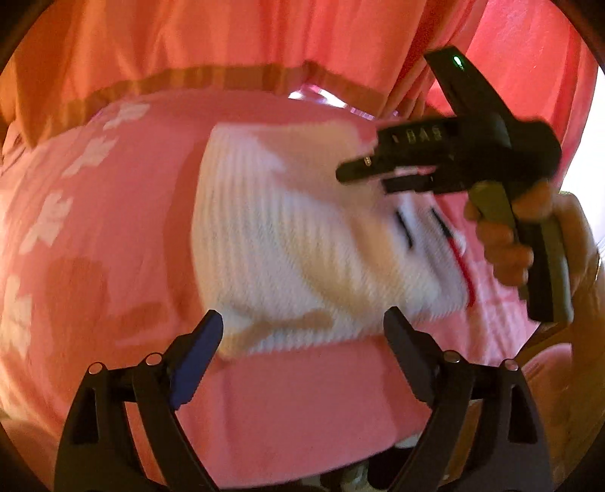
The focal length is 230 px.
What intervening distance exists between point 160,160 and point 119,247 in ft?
0.469

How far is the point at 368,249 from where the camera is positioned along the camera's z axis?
0.630 ft

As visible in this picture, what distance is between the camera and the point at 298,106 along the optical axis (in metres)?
0.427

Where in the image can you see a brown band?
(189, 76)

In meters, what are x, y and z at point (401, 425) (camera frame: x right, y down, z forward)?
(0.091, 0.166, 0.147)

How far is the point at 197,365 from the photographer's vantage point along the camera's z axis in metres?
0.079

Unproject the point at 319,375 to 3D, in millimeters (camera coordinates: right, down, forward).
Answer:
(15, 106, 164)

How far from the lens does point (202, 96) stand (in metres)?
0.382

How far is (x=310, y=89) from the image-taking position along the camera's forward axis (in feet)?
1.573

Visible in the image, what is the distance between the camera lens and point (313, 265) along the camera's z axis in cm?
17.9

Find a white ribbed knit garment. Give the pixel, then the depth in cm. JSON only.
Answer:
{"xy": [284, 235], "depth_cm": 18.3}

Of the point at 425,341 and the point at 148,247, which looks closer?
the point at 425,341

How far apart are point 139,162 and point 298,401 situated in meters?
0.339

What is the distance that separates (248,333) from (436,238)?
0.209 metres

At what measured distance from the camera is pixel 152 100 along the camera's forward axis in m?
0.353

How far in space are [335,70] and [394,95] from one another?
0.152 metres

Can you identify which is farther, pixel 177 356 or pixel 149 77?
pixel 149 77

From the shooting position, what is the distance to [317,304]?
173mm

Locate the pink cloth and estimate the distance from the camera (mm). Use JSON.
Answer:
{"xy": [114, 227], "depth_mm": 189}

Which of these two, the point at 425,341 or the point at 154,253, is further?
the point at 154,253
